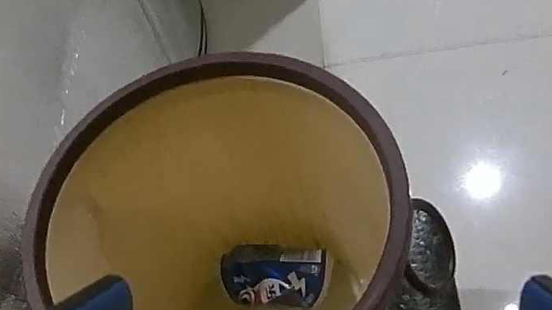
Looking through the camera, the crushed blue Pepsi can at (258, 277) is about 540 mm away.
The span of the crushed blue Pepsi can at (258, 277) from edge to edge is 53 mm.
Based on the photo, the length of the crushed blue Pepsi can at (258, 277) is estimated at 102 mm.
